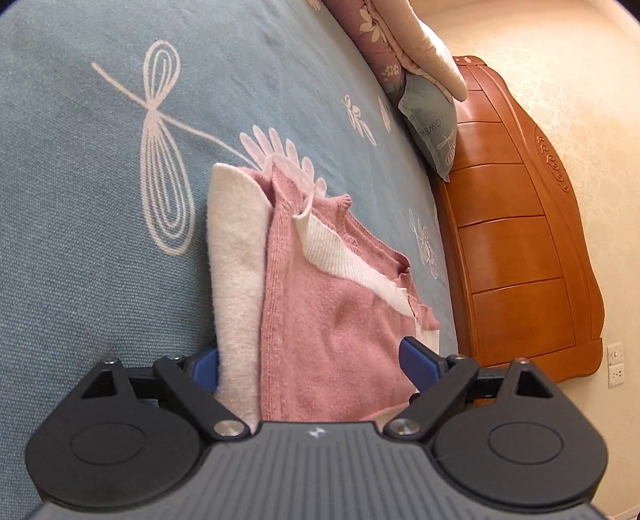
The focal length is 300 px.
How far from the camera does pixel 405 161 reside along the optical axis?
2.465 ft

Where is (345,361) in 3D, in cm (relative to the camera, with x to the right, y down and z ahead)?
(2.1, 6.5, 21.0)

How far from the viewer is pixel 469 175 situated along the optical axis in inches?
42.32

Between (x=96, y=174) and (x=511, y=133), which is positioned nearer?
(x=96, y=174)

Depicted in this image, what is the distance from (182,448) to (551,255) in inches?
48.92

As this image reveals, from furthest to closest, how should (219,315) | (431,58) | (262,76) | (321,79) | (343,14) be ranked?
(431,58) > (343,14) > (321,79) > (262,76) > (219,315)

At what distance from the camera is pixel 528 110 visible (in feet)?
3.71

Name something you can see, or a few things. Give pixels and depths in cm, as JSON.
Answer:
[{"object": "wooden headboard", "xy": [520, 239], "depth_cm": 93.5}, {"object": "sweater", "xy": [320, 320], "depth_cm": 19.5}]

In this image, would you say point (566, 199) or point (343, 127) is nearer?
point (343, 127)

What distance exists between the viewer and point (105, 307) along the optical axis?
0.09 m

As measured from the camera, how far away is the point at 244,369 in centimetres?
12.1

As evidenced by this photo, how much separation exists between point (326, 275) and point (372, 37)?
85.0 cm

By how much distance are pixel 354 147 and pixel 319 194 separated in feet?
0.56

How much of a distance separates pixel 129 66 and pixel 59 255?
0.319 ft

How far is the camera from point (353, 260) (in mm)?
254

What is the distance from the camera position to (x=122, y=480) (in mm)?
39

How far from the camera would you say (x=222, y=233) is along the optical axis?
0.13m

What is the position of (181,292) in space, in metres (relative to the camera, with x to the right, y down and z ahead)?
(-0.061, 0.009, 0.127)
